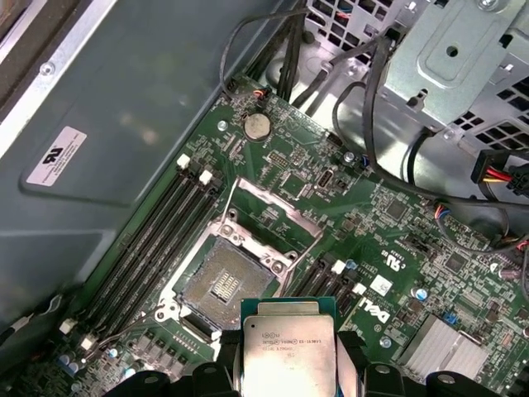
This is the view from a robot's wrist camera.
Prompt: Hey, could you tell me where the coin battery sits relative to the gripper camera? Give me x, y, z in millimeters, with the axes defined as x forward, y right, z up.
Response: 250, -4, 59

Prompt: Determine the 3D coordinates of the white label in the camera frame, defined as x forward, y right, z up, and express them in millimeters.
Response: 146, -93, 21

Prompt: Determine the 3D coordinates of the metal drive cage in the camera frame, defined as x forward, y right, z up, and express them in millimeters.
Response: 167, 103, 75

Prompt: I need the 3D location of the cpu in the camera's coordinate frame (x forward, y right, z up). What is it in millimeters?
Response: 150, 12, -67

